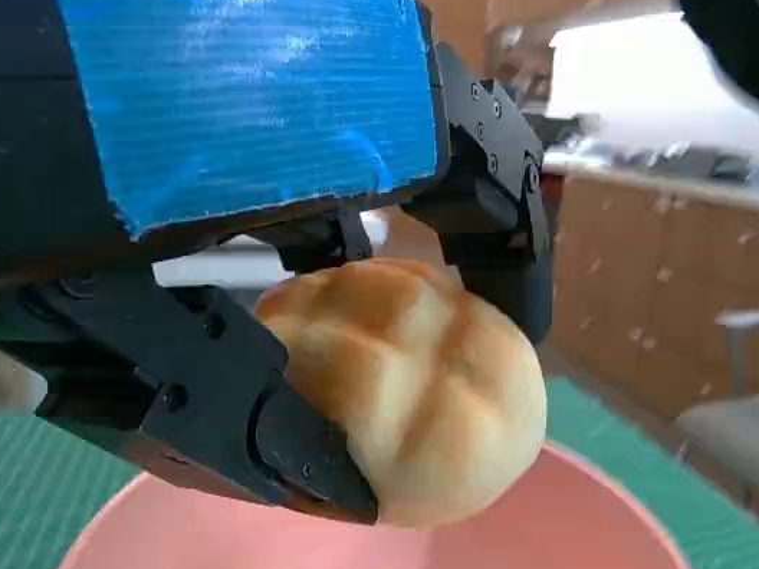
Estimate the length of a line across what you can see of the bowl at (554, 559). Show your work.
Real size ≈ 19.8 cm
Edge pixels: (81, 533), (669, 533)
Apparent size = 669 - 81 = 588 px
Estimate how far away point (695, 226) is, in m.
1.878
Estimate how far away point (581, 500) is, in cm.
23.9
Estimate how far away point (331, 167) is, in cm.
7.3
